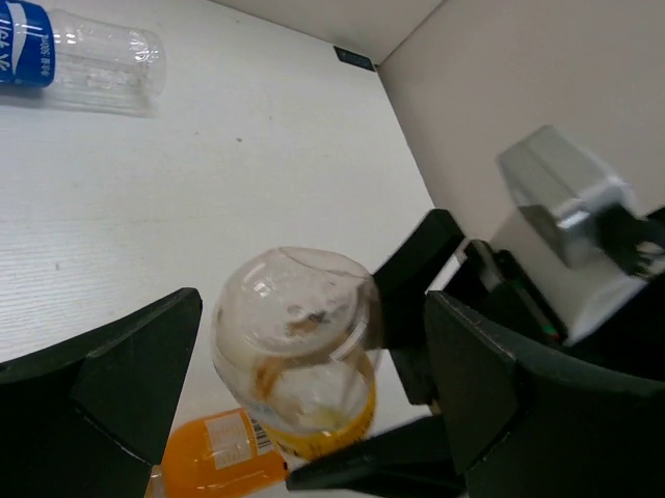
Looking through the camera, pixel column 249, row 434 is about 29.7 centimeters away.
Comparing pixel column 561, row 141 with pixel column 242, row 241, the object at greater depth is pixel column 242, row 241.
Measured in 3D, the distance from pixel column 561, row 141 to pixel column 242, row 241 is 33.9 centimeters.
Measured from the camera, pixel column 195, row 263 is 39.3 centimeters away.
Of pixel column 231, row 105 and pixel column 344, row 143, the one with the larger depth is pixel column 344, row 143.
